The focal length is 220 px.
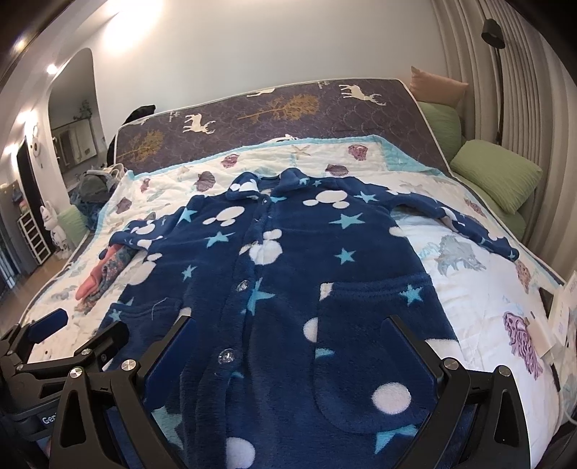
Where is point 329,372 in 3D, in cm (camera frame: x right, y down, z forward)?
(3.0, 9.2, 15.4)

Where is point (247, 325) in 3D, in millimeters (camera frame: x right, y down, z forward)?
(-40, 68, 201)

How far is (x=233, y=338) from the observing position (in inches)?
7.31

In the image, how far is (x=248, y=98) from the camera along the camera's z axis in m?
1.071

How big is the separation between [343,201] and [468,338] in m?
0.316

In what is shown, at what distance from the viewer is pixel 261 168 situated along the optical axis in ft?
2.761

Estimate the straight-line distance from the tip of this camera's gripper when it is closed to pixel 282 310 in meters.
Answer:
0.086

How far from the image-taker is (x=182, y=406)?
0.136 m

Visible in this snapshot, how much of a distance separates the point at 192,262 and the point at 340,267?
20.4cm

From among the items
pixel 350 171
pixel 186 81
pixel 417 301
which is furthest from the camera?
pixel 186 81

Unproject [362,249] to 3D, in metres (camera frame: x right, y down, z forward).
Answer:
(0.091, -0.006, 0.271)

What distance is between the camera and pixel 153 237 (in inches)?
16.80

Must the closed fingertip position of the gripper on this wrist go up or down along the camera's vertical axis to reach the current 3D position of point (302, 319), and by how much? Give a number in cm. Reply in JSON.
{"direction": "down", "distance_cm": 2.4}

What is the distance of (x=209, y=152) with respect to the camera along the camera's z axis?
1.014 m

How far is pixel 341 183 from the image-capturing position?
18.22 inches

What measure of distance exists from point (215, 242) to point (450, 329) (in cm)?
33.2

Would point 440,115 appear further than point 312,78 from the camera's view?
No

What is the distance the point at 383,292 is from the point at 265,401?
14.7 cm

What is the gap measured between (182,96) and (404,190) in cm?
147.5

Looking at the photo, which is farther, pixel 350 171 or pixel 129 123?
pixel 129 123

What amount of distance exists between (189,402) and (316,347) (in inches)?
4.66

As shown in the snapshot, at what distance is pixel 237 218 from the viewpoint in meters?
0.410

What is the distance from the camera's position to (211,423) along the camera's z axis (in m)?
0.120

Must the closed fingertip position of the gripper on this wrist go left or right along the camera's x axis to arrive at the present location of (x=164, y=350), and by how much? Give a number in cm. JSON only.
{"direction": "left", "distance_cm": 5.3}

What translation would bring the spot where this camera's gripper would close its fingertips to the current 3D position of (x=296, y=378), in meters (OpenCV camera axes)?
(0.004, 0.060, 0.026)

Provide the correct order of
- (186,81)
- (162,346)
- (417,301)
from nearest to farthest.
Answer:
(162,346) < (417,301) < (186,81)

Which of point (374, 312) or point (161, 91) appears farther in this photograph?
point (161, 91)
